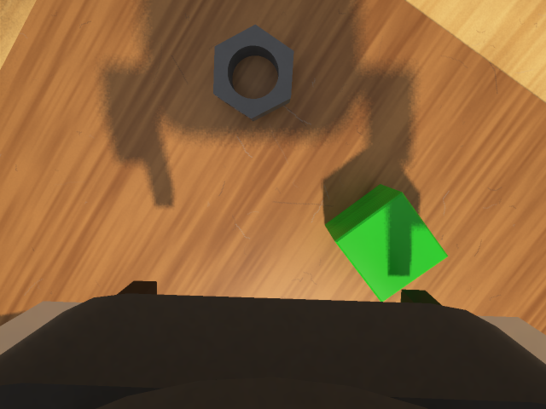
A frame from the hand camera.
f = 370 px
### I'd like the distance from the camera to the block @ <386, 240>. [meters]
0.147 m

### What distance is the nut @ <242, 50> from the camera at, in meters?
0.154 m

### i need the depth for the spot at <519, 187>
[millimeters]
176 mm

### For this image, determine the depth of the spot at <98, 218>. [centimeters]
17.9 cm

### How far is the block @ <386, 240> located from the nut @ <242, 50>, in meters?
0.097 m

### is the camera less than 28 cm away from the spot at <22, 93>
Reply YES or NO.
YES

